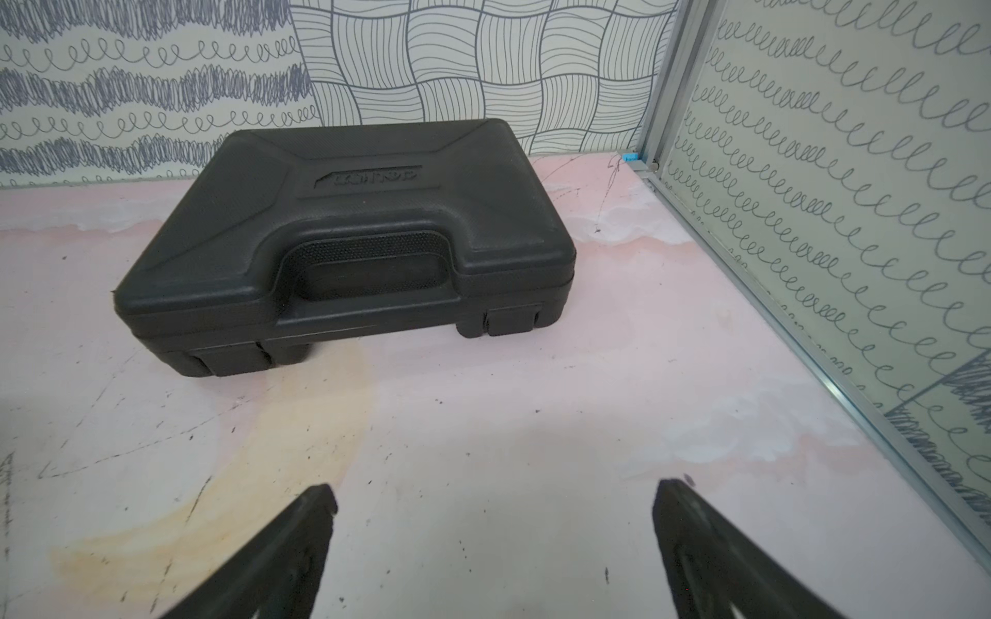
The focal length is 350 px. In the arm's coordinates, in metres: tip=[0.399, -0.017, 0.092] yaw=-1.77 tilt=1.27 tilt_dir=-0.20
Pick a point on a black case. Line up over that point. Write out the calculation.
Black case: at (332, 233)
Where the gripper would land: (486, 571)
Error right in the image: about -0.097 m
Error up in the image: about 0.144 m
Image right, in the arm's axes = (cos(yaw), sin(yaw)) = (cos(-1.77), sin(-1.77)) = (-0.198, -0.980)
Image up, in the arm's axes = (-sin(yaw), cos(yaw)) = (0.980, -0.198)
Move = error right * image right + error up * image up = -0.097 * (-0.198, -0.980) + 0.144 * (0.980, -0.198) = (0.160, 0.067) m
New position = tip + move = (0.399, -0.017) + (0.160, 0.067) = (0.559, 0.050) m
Distance to move = sqrt(0.160^2 + 0.067^2) = 0.173 m
Lined up already (within 0.02 m)? 0.173 >= 0.02, so no
